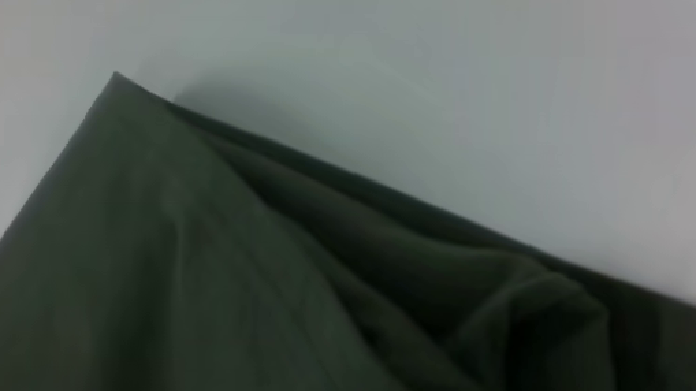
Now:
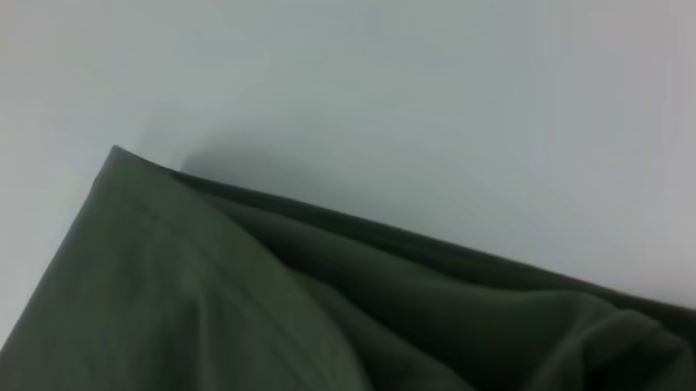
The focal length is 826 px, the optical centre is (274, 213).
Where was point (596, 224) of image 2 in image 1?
[537, 197]
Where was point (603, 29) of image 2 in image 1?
[560, 19]
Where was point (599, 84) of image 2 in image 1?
[552, 69]
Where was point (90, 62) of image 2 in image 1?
[83, 12]
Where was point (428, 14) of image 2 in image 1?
out of view
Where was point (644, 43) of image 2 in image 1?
[595, 35]
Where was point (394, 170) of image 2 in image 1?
[362, 136]
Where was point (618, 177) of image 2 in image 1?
[560, 155]
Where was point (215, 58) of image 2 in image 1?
[203, 18]
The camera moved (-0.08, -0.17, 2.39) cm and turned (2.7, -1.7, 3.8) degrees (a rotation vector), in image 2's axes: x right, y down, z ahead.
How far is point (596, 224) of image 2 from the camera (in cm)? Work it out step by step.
In image 1: (537, 197)
Lens distortion: small
With the camera's turn undone = (537, 197) rotated by (-2.7, 1.7, -3.8) degrees = (564, 218)
Parallax in x = 564 − 596 = -32 px
Pixels from centre = 564 − 274 = 290 px
Depth = (focal length × move right − pixels from centre × move ahead) ÷ parallax = (826 × (-0.08) − 290 × 2.39) ÷ (-32) = (-66.08 − 693.1) ÷ (-32) = -759.18 ÷ (-32) = 23.7 cm
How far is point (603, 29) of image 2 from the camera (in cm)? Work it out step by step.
In image 1: (560, 19)
Lens distortion: small
With the camera's turn undone = (560, 19) rotated by (-2.7, 1.7, -3.8) degrees = (572, 39)
Parallax in x = 572 − 603 = -31 px
Pixels from centre = 572 − 274 = 298 px
Depth = (focal length × move right − pixels from centre × move ahead) ÷ parallax = (826 × (-0.08) − 298 × 2.39) ÷ (-31) = (-66.08 − 712.22) ÷ (-31) = -778.3 ÷ (-31) = 25.1 cm
